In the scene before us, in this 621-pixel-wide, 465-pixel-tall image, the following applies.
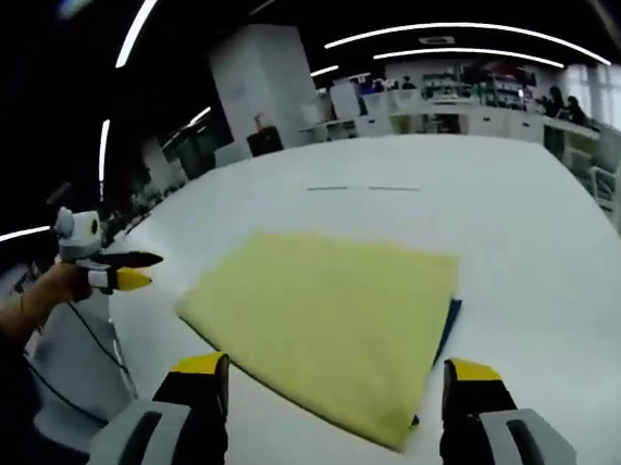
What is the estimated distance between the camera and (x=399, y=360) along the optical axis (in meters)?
0.163

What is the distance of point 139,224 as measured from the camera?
4.016 ft

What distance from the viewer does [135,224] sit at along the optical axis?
4.189 feet

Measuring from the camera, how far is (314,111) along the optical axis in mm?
2479

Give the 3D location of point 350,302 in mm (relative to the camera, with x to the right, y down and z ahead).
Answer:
(43, 76, 239)

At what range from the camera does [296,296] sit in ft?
0.903

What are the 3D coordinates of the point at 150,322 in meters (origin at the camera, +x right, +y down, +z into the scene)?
(-0.296, 0.152, 0.324)

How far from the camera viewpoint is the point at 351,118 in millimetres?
2266

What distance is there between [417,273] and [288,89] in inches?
129.12

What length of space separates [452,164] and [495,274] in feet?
1.314

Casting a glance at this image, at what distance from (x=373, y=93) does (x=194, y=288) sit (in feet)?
8.029

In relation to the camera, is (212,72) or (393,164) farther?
(212,72)

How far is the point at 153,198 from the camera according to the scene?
14.691 ft

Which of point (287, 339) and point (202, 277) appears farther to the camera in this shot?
point (202, 277)

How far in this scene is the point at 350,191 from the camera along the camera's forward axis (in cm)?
50.2

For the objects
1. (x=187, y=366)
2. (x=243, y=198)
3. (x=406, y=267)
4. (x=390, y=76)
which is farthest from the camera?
(x=390, y=76)

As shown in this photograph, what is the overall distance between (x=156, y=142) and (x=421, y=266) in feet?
19.949

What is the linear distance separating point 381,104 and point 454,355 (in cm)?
248.2

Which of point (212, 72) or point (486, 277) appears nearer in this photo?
point (486, 277)

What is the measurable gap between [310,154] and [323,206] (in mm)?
607

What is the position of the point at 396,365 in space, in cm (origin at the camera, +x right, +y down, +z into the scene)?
(7.1, 11.1, 16.0)

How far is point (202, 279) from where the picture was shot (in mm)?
377

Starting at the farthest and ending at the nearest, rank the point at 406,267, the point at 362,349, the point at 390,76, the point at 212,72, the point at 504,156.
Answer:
the point at 390,76 → the point at 212,72 → the point at 504,156 → the point at 406,267 → the point at 362,349
